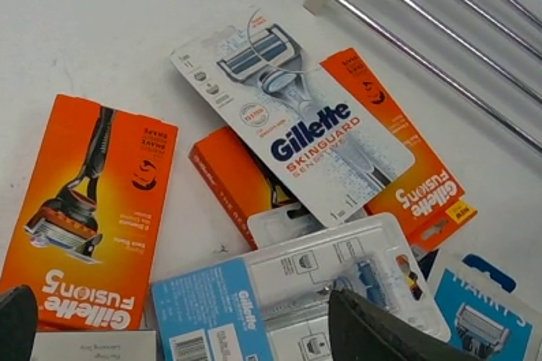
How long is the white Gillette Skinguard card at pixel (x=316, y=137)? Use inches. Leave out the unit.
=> 7.7
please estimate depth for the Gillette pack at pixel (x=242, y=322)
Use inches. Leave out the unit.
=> 14.2
